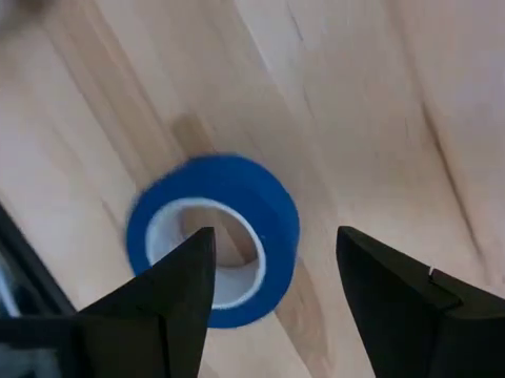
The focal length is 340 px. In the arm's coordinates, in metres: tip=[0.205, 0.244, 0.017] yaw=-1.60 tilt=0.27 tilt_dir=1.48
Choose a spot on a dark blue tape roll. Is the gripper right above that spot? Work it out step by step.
Dark blue tape roll: pixel (214, 240)
Going straight down, the gripper lands at: (299, 213)
Error right in the image ≈ -0.019 m
Error up in the image ≈ 0.007 m, ignoring height (the point only appears below the landing spot because of the viewpoint)
Image right, in the arm's axes = (cos(yaw), sin(yaw)) = (cos(-1.60), sin(-1.60)) = (-0.029, -1.000)
Image up, in the arm's axes = (-sin(yaw), cos(yaw)) = (1.000, -0.029)
Move = error right × image right + error up × image up = -0.019 × (-0.029, -1.000) + 0.007 × (1.000, -0.029) = (0.008, 0.019) m
Target = tip + move = (0.205, 0.244) + (0.008, 0.019) = (0.213, 0.263) m
Length of the move = √(0.008² + 0.019²) = 0.021 m
Lined up (within 0.02 m)? 0.021 ≥ 0.02, so no
